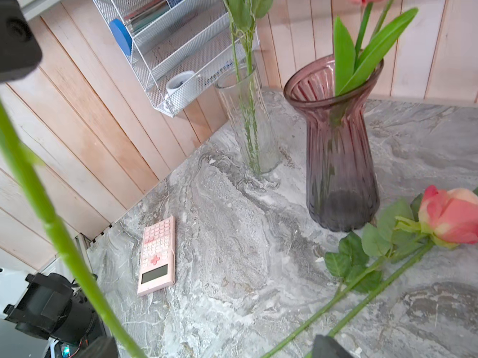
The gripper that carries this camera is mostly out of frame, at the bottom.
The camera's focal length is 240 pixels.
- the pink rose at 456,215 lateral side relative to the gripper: right
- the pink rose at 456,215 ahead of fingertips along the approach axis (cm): 18.6
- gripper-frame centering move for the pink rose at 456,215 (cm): right 27.5; down 4.0
